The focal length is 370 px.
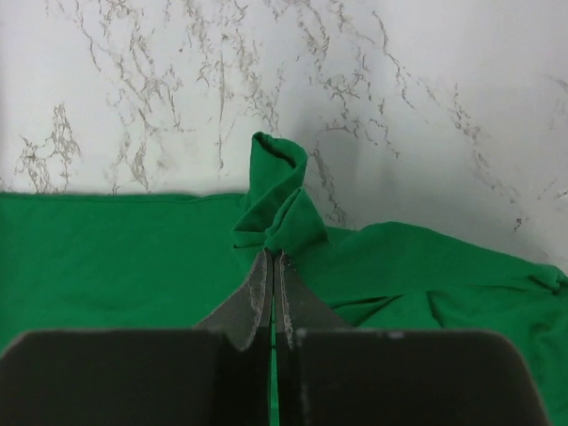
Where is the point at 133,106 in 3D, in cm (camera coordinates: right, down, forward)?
(-12.2, -8.6, 29.4)

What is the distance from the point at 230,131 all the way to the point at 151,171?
0.246 ft

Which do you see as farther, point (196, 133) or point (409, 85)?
point (196, 133)

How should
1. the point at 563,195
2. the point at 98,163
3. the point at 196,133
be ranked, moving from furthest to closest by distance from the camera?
the point at 98,163 → the point at 196,133 → the point at 563,195

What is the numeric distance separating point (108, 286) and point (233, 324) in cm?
27.0

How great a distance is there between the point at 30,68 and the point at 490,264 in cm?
39.4

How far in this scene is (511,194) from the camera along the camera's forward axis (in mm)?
230

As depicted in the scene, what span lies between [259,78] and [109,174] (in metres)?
0.149

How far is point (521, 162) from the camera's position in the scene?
227 millimetres

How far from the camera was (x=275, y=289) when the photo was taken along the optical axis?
10.7cm

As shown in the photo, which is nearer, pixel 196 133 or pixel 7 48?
pixel 196 133

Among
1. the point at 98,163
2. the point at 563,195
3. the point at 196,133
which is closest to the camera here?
the point at 563,195

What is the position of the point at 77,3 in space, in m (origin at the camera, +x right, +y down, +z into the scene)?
(-0.173, -0.175, 0.301)

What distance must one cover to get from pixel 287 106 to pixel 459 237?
146 millimetres

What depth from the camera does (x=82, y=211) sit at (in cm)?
31.1

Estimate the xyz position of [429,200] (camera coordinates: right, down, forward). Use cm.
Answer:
(9.6, -0.8, 24.3)

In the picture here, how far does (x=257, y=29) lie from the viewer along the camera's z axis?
264mm

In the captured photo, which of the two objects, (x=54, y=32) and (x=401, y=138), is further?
(x=54, y=32)

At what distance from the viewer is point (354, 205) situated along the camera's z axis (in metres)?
0.255

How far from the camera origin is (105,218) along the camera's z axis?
305mm

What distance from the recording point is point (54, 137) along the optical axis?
31.6cm

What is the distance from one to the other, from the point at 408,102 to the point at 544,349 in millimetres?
172

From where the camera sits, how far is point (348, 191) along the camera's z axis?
0.838 feet
